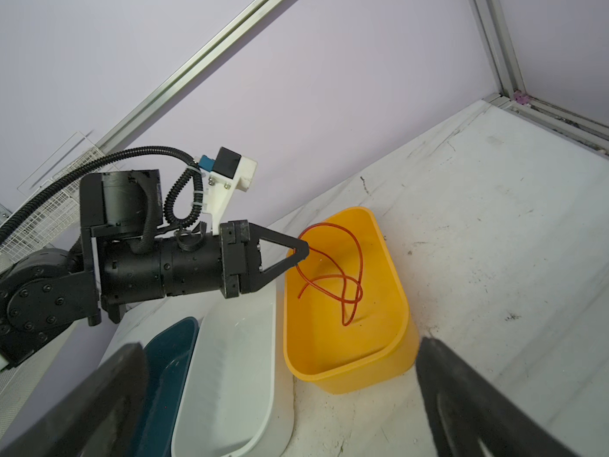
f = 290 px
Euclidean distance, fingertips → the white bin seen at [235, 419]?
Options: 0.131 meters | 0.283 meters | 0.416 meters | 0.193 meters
0.416 meters
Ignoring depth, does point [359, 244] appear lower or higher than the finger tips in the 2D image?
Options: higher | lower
higher
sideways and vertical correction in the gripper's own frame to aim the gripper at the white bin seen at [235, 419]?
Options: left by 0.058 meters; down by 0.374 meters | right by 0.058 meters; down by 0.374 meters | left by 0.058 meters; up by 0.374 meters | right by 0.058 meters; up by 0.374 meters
left by 0.058 meters; down by 0.374 meters
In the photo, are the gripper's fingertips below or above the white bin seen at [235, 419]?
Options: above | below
above
